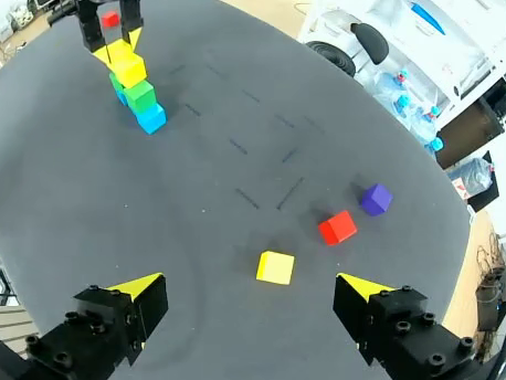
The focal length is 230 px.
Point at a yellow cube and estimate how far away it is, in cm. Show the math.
Position in the image: (275, 268)
Endpoints: (272, 281), (279, 253)
Apparent size = sqrt((279 - 272)^2 + (281 - 253)^2) = 29 px
True size: about 3.0 cm
Distance = focal length * true size / apparent size = 230 * 3.0 / 29 = 23.8 cm
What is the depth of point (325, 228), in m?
0.272
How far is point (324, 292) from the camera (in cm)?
26.2
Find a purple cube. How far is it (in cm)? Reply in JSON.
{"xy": [376, 202], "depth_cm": 28.2}
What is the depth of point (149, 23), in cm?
36.7
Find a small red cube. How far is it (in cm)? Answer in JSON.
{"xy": [113, 20], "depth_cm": 33.6}
